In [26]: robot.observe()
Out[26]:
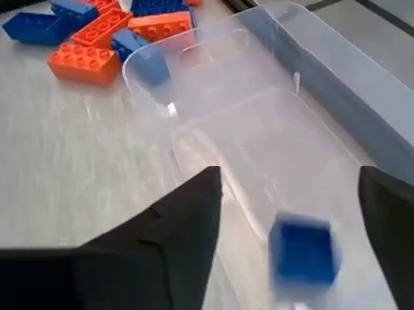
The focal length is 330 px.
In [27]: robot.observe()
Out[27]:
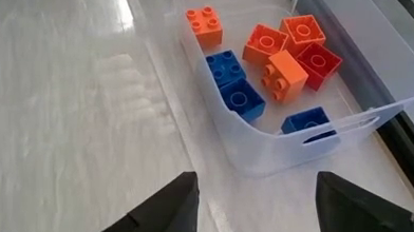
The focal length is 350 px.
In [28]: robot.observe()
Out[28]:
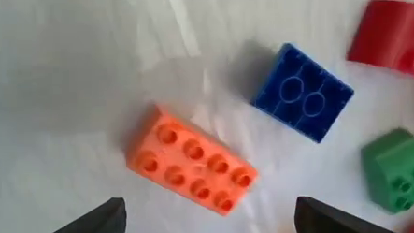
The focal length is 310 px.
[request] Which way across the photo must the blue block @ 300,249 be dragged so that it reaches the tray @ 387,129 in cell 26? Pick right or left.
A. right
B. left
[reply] A
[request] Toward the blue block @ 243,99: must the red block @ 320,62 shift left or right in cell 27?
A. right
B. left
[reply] B
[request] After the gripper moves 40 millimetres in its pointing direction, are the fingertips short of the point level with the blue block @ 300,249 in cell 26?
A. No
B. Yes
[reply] B
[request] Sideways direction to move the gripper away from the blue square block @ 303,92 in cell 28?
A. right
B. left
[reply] B
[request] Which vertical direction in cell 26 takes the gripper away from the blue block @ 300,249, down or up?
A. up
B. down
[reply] A
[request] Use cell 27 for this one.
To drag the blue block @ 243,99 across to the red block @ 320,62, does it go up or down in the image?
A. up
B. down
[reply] A
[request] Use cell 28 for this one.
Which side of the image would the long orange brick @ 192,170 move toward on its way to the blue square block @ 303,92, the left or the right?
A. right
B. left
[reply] A
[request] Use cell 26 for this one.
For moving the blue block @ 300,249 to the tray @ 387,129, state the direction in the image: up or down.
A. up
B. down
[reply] A
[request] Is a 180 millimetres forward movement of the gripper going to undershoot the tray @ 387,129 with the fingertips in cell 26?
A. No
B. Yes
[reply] A
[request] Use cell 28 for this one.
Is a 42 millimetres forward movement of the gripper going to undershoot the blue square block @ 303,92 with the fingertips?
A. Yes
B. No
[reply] A
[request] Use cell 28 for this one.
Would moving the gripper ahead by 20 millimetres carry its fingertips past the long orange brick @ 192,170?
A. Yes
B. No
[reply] B
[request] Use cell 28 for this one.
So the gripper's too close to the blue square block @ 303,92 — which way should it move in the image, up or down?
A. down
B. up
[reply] A
